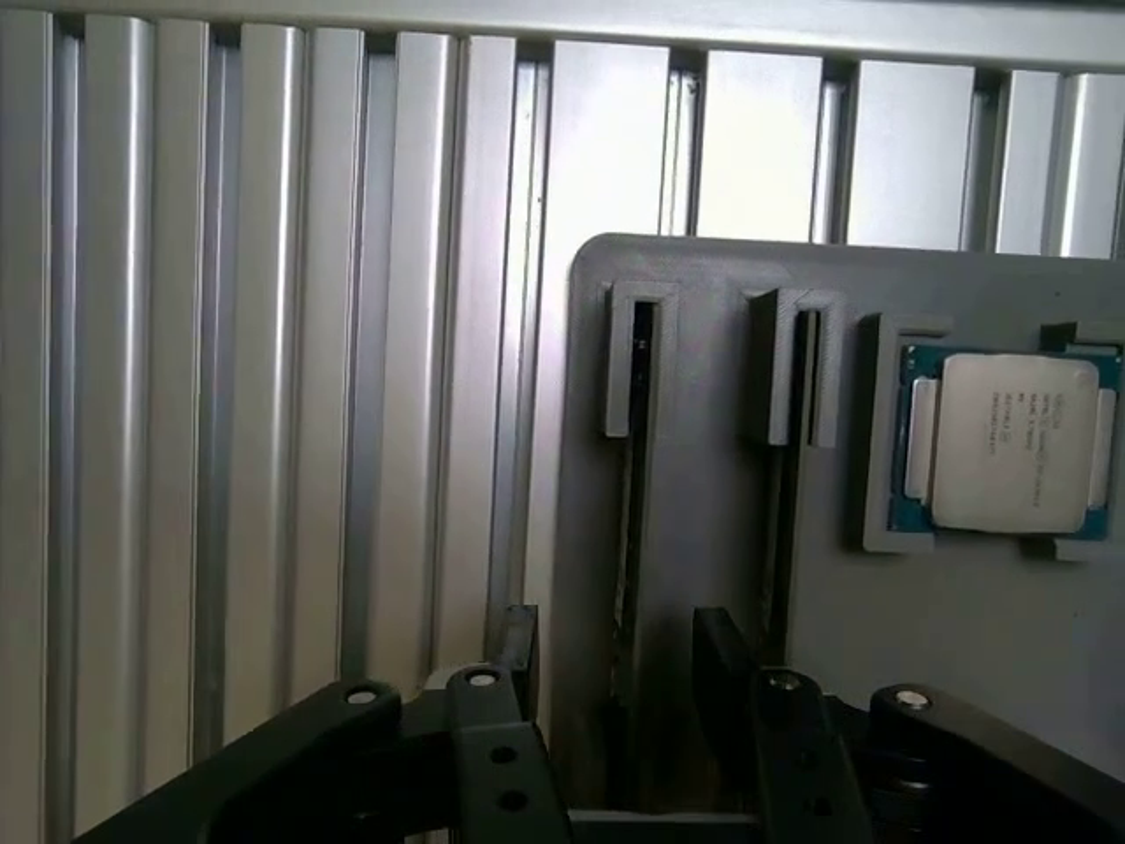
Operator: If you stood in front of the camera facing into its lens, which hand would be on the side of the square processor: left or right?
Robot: left
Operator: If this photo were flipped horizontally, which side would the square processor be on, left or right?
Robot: left
